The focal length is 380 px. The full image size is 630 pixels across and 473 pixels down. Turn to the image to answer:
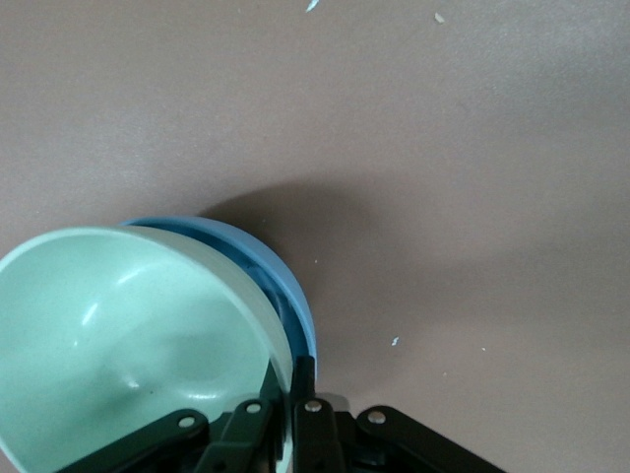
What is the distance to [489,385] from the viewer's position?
218 mm

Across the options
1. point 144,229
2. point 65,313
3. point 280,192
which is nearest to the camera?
point 144,229

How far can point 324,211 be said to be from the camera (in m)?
0.206

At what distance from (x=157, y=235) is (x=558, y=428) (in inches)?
9.39

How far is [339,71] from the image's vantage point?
18.5cm

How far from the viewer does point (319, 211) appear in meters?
0.206

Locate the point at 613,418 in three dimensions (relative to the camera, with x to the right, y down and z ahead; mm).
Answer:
(164, 100, 209)

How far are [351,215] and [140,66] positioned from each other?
137mm

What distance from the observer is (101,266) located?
0.169 metres

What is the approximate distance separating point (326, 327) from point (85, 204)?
164 millimetres

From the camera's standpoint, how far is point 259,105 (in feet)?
0.642

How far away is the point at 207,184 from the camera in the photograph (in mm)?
213

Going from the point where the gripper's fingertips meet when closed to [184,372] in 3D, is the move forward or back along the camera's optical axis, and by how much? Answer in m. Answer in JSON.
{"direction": "forward", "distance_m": 0.030}

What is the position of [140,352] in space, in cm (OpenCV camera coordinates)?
(-8.9, 5.8, 19.1)

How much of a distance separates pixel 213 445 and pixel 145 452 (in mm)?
19

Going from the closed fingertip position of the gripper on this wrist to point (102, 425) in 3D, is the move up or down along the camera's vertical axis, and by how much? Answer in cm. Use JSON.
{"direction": "down", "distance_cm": 2.9}

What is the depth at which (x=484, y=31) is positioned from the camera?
0.556 ft

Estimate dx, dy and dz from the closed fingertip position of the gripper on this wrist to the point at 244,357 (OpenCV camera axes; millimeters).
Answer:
(-25, -1, 25)

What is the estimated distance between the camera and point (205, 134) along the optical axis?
205 mm

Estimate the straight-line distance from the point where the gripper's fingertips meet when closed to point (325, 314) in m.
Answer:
0.063

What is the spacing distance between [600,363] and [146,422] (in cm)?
23.8

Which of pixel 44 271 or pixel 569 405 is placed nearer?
pixel 44 271

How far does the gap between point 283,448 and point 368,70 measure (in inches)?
6.53

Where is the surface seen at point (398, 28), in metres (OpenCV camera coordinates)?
(0.037, -0.097, 0.175)

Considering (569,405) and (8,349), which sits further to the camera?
(569,405)

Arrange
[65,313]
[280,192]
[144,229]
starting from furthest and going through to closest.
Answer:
[280,192] > [65,313] > [144,229]

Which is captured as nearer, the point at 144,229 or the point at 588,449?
the point at 144,229
